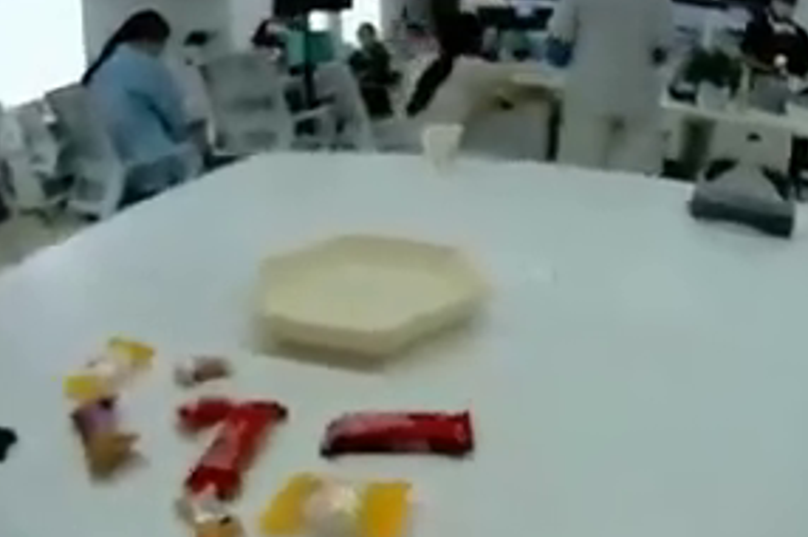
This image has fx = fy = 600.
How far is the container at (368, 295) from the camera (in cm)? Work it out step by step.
True size ≈ 20.2 cm
Edge pixels: (252, 299), (484, 299)
Size in the image = 484 - 252 = 232 px
Depth = focal length × true size / size in the image = 600 × 20.2 / 232 = 52.2 cm
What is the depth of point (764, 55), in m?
3.09
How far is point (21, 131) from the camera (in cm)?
348.8
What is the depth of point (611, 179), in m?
1.03
